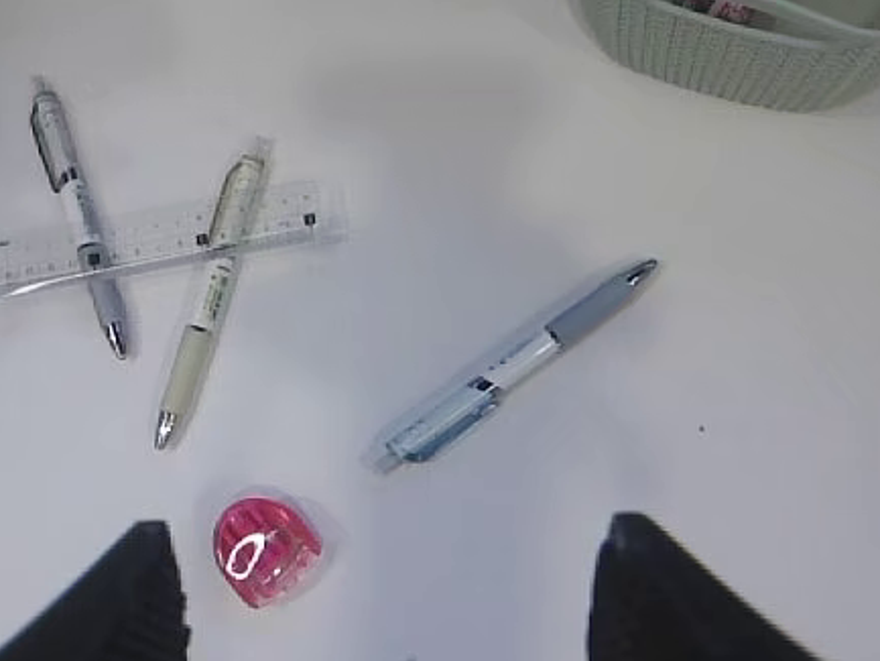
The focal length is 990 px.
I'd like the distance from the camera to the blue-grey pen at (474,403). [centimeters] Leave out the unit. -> 41.4
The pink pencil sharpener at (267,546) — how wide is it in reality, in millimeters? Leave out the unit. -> 39
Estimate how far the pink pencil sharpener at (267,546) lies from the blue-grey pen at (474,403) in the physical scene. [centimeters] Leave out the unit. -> 10.2
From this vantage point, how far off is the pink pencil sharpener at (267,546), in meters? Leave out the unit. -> 0.402
